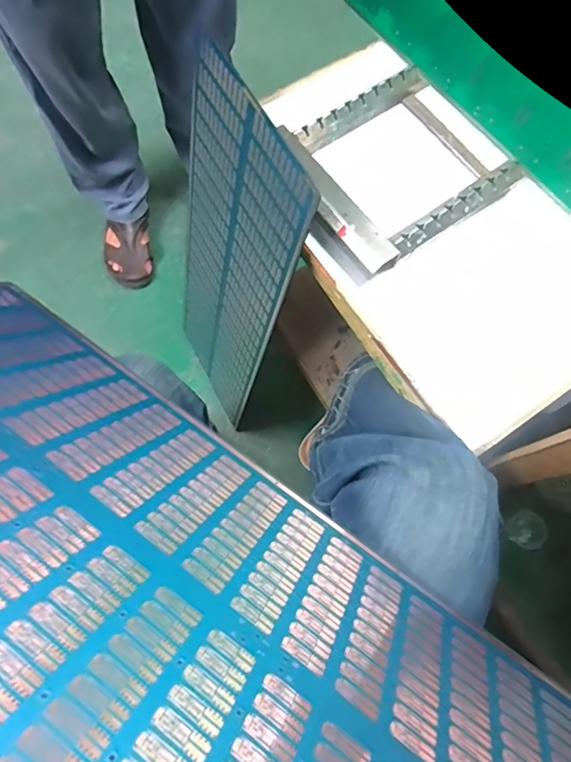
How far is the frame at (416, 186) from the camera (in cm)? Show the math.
Edge pixels: (313, 234), (482, 131)
Real size ≈ 21.8 cm
Size in pixels = √((482 − 313)² + (234 − 131)²) = 198 px
Focal length ≈ 490 px
Distance from the camera = focal length × real size ÷ size in pixels = 490 × 21.8 ÷ 198 = 53.9 cm
